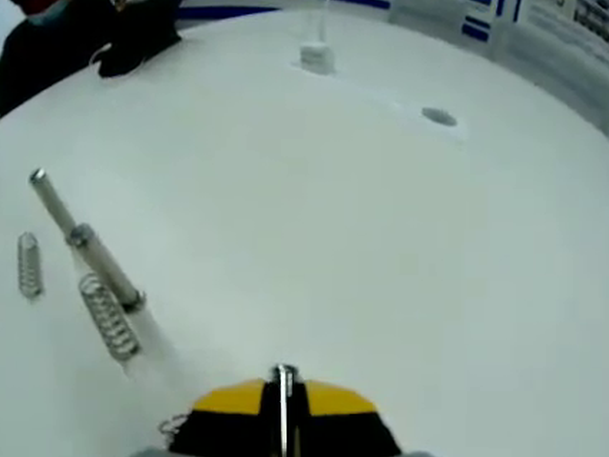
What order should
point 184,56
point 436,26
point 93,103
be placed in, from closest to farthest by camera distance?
point 93,103
point 184,56
point 436,26

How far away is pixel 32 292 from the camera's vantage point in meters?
0.13

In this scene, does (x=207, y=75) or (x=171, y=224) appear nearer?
(x=171, y=224)

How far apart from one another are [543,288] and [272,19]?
832mm

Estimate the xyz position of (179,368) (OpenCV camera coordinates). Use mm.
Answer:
(-57, 64, 119)

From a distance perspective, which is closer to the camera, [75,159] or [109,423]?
[109,423]

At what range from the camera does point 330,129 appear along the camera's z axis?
0.843 ft

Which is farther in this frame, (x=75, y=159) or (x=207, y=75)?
(x=207, y=75)

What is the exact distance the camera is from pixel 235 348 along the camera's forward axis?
0.13 meters

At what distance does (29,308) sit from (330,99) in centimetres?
32.5

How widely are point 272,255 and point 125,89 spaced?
36.9 cm

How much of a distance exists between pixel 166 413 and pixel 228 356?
4.0 cm

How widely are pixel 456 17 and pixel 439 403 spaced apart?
1843mm

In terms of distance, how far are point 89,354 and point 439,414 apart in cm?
17.4

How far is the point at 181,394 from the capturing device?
0.364 feet

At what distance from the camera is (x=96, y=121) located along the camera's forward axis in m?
0.28

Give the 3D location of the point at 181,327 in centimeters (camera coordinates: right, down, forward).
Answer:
(-6.0, 4.8, 13.3)

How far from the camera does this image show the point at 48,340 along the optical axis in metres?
0.12

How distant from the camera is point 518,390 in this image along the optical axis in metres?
0.11

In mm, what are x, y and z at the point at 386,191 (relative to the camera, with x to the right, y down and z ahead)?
(57, -26, 205)

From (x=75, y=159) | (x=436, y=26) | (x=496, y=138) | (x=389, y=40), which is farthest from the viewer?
(x=436, y=26)

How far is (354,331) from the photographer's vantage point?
5.39 inches

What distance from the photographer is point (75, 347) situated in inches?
4.60
